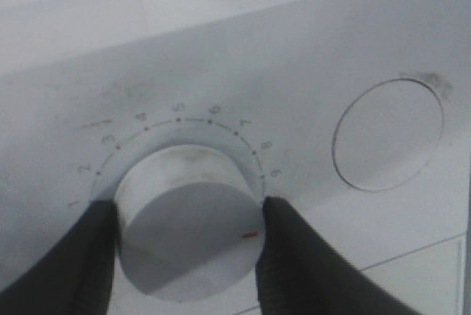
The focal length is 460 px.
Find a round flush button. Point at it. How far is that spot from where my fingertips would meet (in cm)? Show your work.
Where the fingertips would meet: pixel (183, 238), depth ≈ 12.0 cm
Round flush button: pixel (388, 136), depth ≈ 13.3 cm
Forward = object depth - fingertip depth = 13.3 - 12.0 = 1.3 cm
Right of the fingertips ≈ 5.8 cm
Down from the fingertips ≈ -2.6 cm
Total distance = √(forward² + right² + down²) = √(1.3² + 5.8² + (-2.6)²) = 6.5 cm
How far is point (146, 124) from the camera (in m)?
0.11
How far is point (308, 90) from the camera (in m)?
0.12
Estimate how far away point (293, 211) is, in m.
0.11
